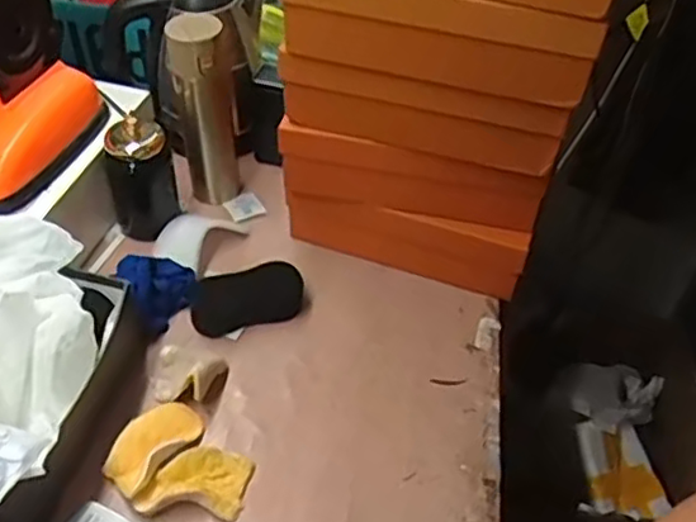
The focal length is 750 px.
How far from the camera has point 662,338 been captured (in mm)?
1139

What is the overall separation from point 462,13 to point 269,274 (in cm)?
36.0

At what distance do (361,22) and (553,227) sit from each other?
0.560m

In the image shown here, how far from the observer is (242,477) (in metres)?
0.714

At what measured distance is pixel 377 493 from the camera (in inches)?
28.28

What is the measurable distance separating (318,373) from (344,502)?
0.497 feet

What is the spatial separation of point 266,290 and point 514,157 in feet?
1.012

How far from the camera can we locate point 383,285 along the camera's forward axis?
89.0 centimetres

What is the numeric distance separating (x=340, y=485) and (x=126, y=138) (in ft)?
1.461

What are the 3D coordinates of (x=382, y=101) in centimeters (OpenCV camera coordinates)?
(3.4, -15.6, 74.6)

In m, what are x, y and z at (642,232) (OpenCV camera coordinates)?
(0.427, -0.041, 1.105)

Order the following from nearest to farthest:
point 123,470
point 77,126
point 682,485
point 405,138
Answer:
point 123,470 → point 405,138 → point 77,126 → point 682,485

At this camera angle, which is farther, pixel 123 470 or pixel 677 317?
pixel 677 317

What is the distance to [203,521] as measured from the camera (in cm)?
69.2

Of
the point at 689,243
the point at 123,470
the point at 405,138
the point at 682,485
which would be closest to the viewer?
the point at 123,470

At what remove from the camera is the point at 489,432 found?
759mm

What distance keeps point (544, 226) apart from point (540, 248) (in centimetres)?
3.8

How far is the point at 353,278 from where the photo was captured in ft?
2.923

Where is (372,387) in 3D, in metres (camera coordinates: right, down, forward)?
(0.026, 0.135, 0.804)

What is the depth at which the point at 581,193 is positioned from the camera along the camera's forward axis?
3.594 feet

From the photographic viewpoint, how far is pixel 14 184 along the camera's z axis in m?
0.797

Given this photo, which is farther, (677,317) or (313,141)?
(677,317)
